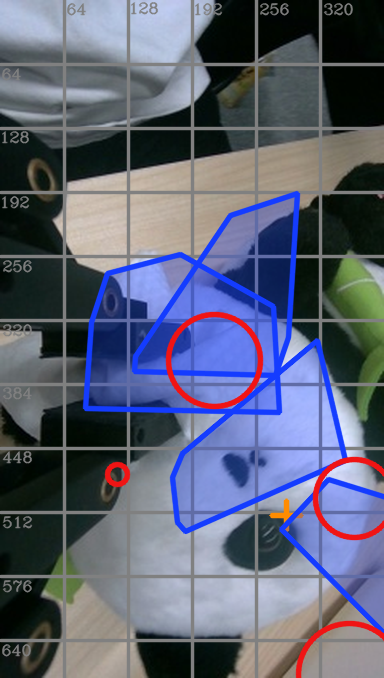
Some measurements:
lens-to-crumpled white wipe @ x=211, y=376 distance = 3.6 in.
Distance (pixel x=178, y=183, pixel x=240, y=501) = 7.2 in.
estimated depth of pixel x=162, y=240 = 8.2 in.
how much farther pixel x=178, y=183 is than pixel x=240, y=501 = 3.8 in.
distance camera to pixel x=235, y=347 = 3.9 in.
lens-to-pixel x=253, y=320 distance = 5.0 in.
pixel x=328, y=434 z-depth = 4.9 in.
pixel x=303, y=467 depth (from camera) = 4.7 in.
